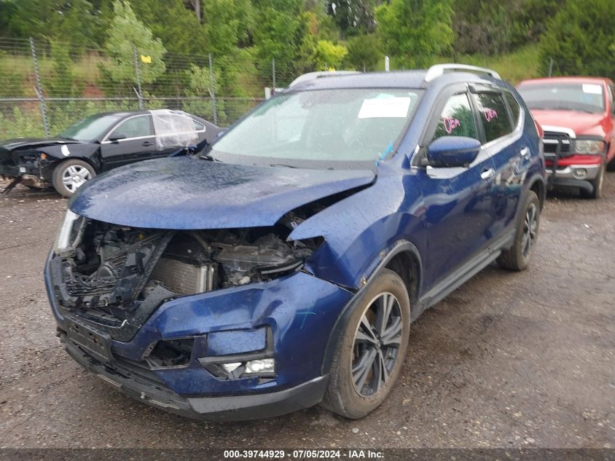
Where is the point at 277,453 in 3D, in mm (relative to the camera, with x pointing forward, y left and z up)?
(2519, 147, -1108)

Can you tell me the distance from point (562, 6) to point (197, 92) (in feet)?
80.6

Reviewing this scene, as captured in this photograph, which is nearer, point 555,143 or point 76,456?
point 76,456

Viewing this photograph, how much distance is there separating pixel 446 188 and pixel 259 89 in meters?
17.3

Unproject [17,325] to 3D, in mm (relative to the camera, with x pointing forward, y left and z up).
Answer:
(3938, 2256, -742)

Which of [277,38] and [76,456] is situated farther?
[277,38]

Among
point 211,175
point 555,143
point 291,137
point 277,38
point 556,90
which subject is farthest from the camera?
point 277,38

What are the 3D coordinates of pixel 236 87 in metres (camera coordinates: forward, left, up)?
(19.11, 2.68, 5.41)

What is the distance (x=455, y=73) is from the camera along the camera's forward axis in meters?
3.96

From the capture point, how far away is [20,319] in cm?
405

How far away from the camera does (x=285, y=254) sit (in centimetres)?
243

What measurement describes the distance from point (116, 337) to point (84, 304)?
11.5 inches

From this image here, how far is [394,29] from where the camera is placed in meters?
19.6

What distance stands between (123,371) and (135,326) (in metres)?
0.30

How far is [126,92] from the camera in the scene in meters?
16.7

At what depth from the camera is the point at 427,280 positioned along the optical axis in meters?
3.28

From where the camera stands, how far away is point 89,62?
16526 mm

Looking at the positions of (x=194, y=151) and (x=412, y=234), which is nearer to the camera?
(x=412, y=234)

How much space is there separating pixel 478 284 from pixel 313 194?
2.89 meters

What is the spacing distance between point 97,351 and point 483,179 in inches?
113

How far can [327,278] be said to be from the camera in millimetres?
2385

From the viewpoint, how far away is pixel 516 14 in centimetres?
3314

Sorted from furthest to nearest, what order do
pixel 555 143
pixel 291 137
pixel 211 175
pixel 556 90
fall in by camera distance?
pixel 556 90, pixel 555 143, pixel 291 137, pixel 211 175
